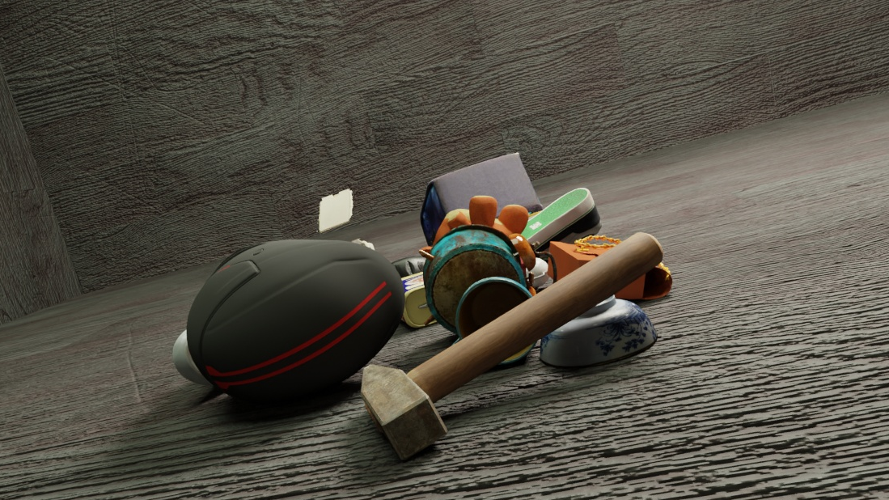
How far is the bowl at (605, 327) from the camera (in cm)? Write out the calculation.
Opposite edges: (547, 365), (641, 308)
Real size ≈ 10.4 cm
Apparent size = sqrt((641 - 547)^2 + (365 - 308)^2) = 110 px
Focal length ≈ 740 px
Distance = focal length * real size / apparent size = 740 * 10.4 / 110 = 70.0 cm
